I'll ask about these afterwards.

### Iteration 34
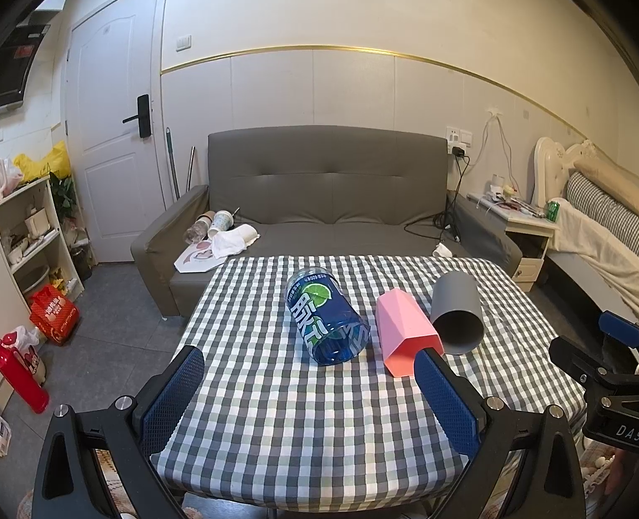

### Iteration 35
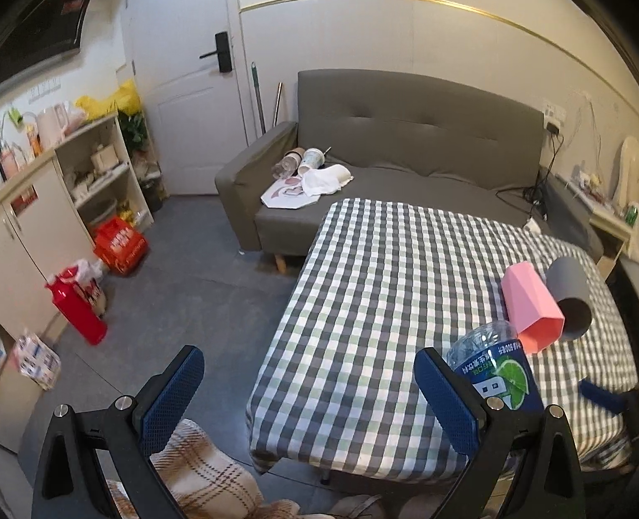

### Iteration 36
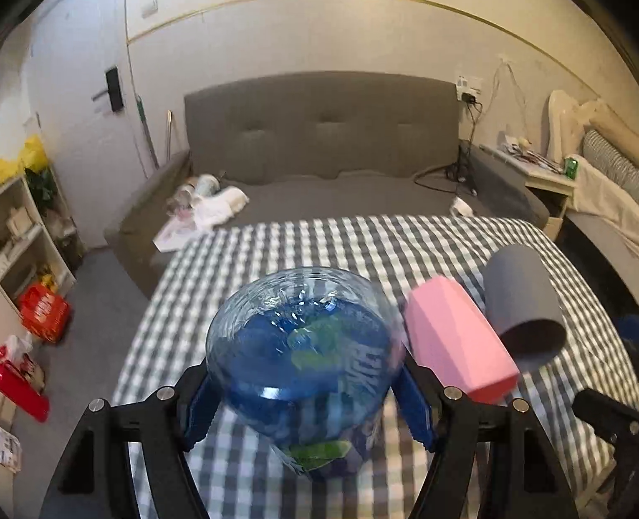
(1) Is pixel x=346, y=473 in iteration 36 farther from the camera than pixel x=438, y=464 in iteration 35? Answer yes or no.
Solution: no
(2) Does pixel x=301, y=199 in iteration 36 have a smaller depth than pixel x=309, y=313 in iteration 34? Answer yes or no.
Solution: no
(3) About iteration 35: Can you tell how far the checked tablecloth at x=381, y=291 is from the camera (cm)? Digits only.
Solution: 28.2
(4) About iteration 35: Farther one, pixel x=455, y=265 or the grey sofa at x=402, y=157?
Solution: grey sofa at x=402, y=157
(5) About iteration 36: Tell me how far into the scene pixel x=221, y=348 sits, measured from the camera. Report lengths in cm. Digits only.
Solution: 8.0
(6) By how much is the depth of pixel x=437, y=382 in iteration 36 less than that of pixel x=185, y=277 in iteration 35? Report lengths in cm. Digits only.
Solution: 97.3
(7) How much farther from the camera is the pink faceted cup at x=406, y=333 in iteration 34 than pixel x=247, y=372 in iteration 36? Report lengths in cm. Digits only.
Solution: 16.0
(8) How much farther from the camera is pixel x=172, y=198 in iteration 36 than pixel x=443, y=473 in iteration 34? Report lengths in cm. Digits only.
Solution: 68.0
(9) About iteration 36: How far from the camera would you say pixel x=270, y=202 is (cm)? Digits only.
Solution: 84.1
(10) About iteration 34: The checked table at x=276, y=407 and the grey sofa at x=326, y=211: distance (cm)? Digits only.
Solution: 101.5
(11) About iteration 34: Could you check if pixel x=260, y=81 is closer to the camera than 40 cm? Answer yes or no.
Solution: no
